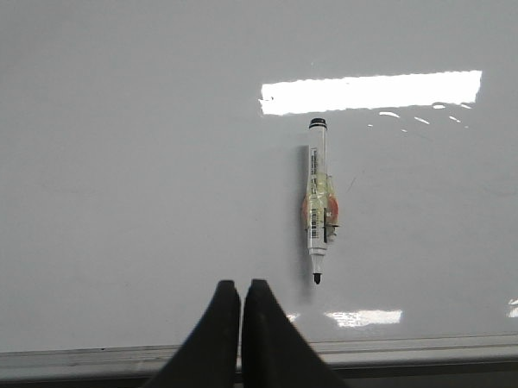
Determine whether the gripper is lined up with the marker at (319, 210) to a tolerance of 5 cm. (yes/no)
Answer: No.
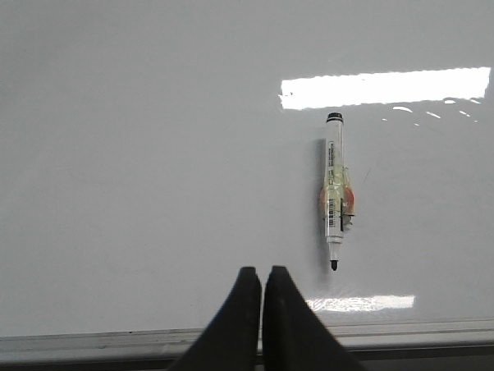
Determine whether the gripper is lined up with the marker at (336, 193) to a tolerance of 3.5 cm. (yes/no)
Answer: No.
